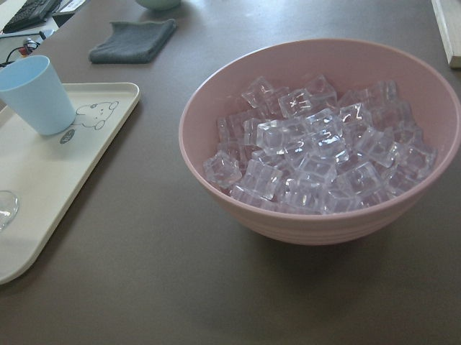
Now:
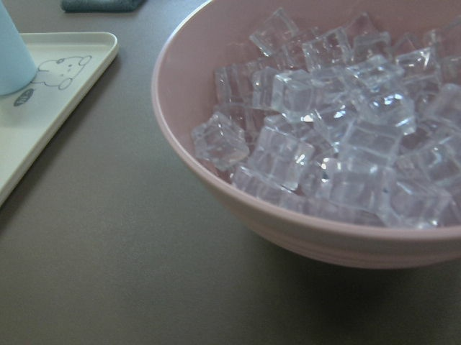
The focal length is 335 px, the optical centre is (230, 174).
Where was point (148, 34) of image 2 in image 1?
[162, 82]
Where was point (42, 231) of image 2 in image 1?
[93, 237]
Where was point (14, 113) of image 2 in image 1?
[61, 150]
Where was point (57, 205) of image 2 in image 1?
[103, 218]
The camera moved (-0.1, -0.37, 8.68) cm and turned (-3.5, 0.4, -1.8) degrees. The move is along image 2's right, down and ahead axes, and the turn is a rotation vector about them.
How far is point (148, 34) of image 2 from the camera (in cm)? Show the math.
Same point in image 1: (162, 82)
Lens distortion: small
Without the rotation = (162, 82) rotated by (3.5, -0.4, 1.8) degrees = (162, 57)
Parallax in y = 57 - 34 = 23 px
Pixels from centre = 57 - 174 = -117 px
Depth = (focal length × move down - pixels from centre × move ahead) / parallax = (335 × (-0.37) - (-117) × 8.68) / 23 = (-123.95 - (-1015.56)) / 23 = 891.61 / 23 = 38.8 cm
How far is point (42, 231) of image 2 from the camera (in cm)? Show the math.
Same point in image 1: (93, 237)
Lens distortion: small
Without the rotation = (93, 237) rotated by (3.5, -0.4, 1.8) degrees = (90, 212)
Parallax in x = 90 - 42 = 48 px
Pixels from centre = 90 - 230 = -140 px
Depth = (focal length × move right - pixels from centre × move ahead) / parallax = (335 × (-0.1) - (-140) × 8.68) / 48 = (-33.5 - (-1215.2)) / 48 = 1181.7 / 48 = 24.6 cm
